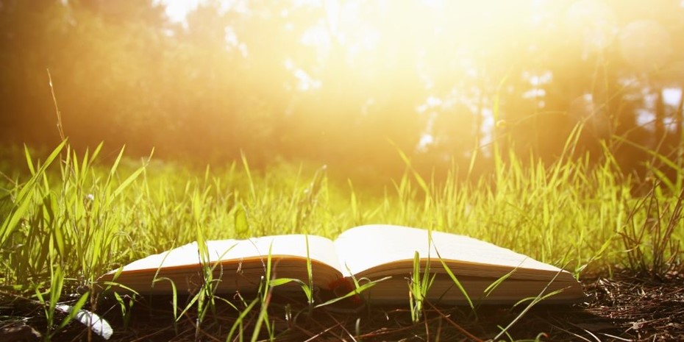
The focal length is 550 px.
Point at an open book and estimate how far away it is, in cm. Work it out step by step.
Pixel: (357, 265)
Edges: (107, 273), (578, 284)
Size in the image = sqrt((578 - 107)**2 + (284 - 273)**2) = 471 px
Actual size ~ 28.0 cm
Distance from the camera = focal length * actual size / size in the image = 550 * 28.0 / 471 = 32.7 cm
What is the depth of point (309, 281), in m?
0.313
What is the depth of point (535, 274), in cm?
32.6
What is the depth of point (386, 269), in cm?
31.3
